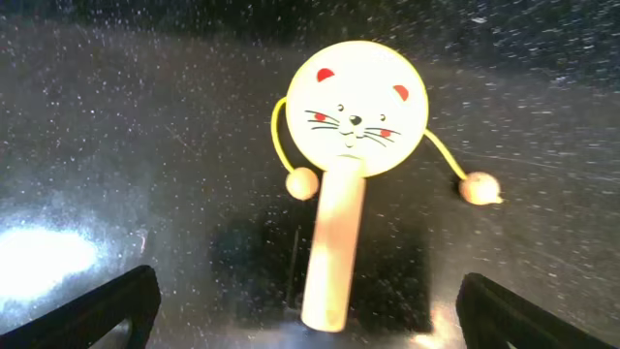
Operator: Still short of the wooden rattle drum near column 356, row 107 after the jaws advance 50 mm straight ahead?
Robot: nope
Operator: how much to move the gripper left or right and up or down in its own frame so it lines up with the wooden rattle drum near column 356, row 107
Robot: You'd move 15 mm right and 45 mm up.
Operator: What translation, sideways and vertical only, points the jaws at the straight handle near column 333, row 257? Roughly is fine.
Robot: Just 8 mm right and 3 mm up.
